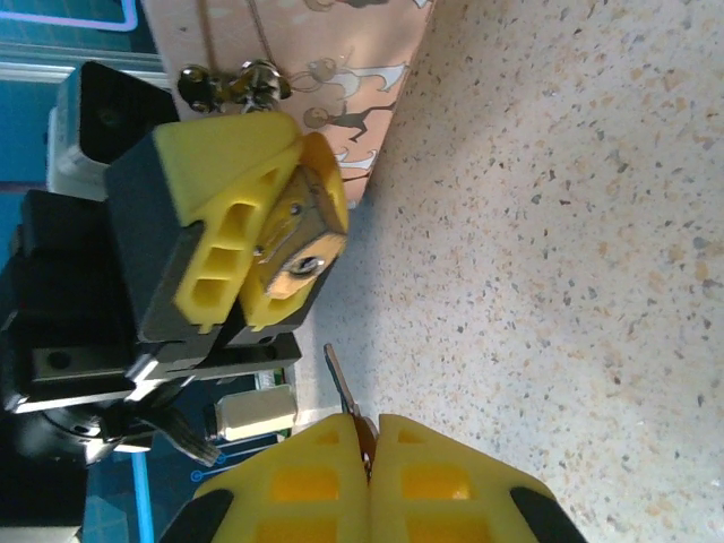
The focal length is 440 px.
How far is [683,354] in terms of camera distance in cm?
10.7

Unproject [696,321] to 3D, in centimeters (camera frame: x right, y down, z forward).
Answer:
(7.9, 1.1, 10.4)

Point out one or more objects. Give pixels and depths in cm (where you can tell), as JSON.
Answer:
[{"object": "thin dark grey key", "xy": [337, 382]}, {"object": "small brass-gold padlock", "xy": [303, 232], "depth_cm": 11.6}]

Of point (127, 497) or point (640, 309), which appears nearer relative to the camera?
point (640, 309)

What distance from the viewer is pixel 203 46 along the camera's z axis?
0.426 ft

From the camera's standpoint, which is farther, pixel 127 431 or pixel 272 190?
pixel 127 431

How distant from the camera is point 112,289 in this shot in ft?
0.47

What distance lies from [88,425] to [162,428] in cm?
2.7

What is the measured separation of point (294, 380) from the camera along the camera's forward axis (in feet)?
1.74

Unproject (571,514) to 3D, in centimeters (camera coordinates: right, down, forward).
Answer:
(6.9, 7.9, 14.6)

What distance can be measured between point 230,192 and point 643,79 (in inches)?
4.24

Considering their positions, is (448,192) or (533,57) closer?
(533,57)

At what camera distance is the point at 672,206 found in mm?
106

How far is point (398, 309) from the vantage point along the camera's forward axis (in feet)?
0.82

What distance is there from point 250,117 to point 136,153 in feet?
0.12

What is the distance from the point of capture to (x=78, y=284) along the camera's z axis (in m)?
0.14

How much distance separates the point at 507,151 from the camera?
0.16 m

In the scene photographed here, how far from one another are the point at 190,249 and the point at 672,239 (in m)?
0.12
